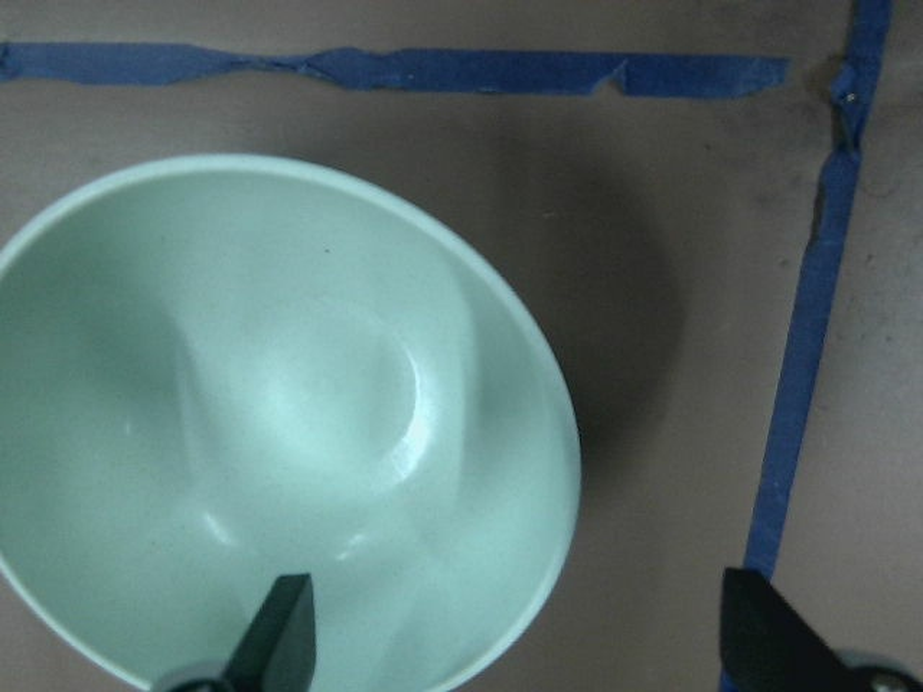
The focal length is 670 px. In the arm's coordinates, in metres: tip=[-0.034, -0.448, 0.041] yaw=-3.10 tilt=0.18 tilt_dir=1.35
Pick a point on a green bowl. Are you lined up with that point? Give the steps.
Green bowl: pixel (267, 374)
Where the gripper would land: (515, 592)
Gap right in the image ≈ -0.068 m
Gap up in the image ≈ 0.043 m
Image right, in the arm's axes = (cos(yaw), sin(yaw)) = (cos(-3.10), sin(-3.10)) = (-0.999, -0.042)
Image up, in the arm's axes = (-sin(yaw), cos(yaw)) = (0.042, -0.999)
Move = gap right × image right + gap up × image up = -0.068 × (-0.999, -0.042) + 0.043 × (0.042, -0.999) = (0.070, -0.040) m
New position = tip + move = (-0.034, -0.448) + (0.070, -0.040) = (0.036, -0.488) m
Length of the move = √(0.070² + (-0.040)²) = 0.081 m
Lined up (within 0.02 m)? 0.081 ≥ 0.02, so no
